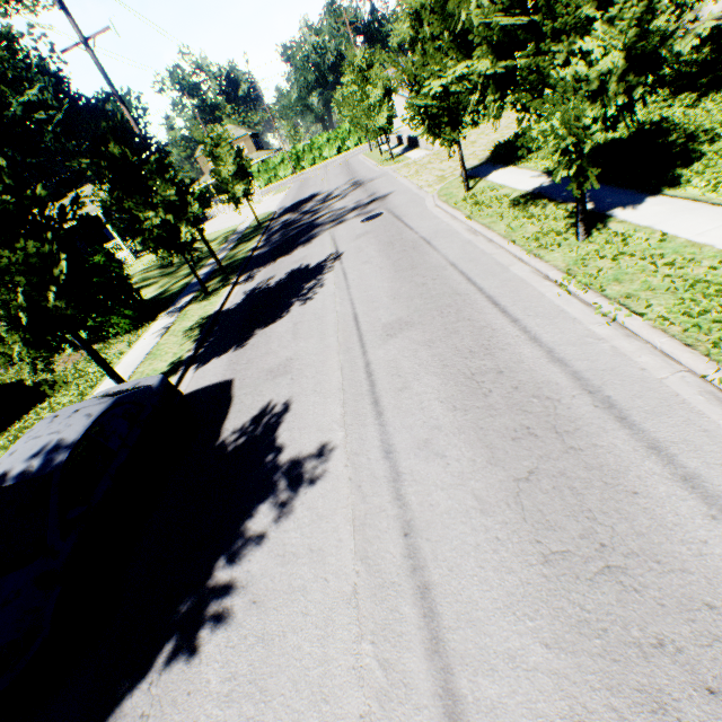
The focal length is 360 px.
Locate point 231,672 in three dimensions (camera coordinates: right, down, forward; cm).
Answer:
(-124, 299, 346)

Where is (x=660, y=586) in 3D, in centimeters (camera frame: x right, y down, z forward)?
(238, 179, 287)

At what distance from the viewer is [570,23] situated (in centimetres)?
503

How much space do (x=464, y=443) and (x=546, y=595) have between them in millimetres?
1818

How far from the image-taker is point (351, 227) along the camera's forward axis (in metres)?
15.9

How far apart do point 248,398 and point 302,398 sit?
4.64 ft

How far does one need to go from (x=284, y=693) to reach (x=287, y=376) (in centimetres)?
519

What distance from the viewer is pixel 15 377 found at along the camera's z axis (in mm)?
13688

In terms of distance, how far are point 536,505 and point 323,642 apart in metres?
2.46

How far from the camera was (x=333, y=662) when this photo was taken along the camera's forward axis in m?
3.23

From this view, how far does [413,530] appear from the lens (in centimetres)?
394

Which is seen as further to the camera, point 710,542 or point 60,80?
point 60,80

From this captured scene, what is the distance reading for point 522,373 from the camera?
523 cm

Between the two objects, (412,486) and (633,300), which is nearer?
(412,486)

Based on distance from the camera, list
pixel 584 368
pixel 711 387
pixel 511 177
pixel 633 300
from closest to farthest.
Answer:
pixel 711 387 → pixel 584 368 → pixel 633 300 → pixel 511 177

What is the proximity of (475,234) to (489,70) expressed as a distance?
439 cm

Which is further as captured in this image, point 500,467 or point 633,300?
point 633,300

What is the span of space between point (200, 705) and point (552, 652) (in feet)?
10.4

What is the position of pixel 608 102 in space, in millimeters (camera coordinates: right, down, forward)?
(3585, -3748, 5227)

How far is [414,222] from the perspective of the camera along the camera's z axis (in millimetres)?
13125

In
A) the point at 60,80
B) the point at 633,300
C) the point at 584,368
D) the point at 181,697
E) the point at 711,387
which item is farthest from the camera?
the point at 60,80

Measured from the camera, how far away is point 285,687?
10.5ft

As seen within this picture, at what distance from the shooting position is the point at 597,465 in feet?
12.5
